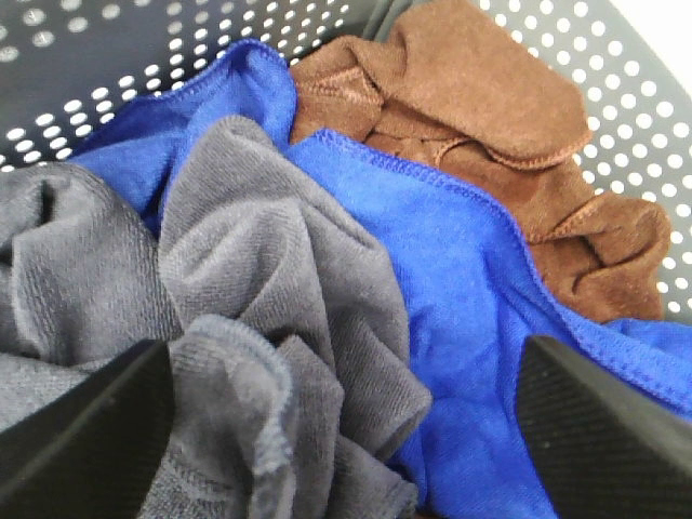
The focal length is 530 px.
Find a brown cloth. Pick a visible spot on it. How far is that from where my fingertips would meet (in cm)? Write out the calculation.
Where the fingertips would meet: at (343, 376), depth ≈ 12.1 cm
Brown cloth: at (452, 97), depth ≈ 23.1 cm
Forward = object depth - fingertip depth = 23.1 - 12.1 = 11.0 cm
Right of the fingertips ≈ 4.7 cm
Down from the fingertips ≈ -9.1 cm
Distance = sqrt(forward^2 + right^2 + down^2) = sqrt(11.0^2 + 4.7^2 + (-9.1)^2) = 15.0 cm
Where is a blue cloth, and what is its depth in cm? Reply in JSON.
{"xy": [477, 296], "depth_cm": 23.7}
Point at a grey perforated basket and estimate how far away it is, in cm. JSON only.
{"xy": [78, 58], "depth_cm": 16.5}
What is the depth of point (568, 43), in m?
0.226
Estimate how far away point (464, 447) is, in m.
0.220
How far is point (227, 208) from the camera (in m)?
0.189
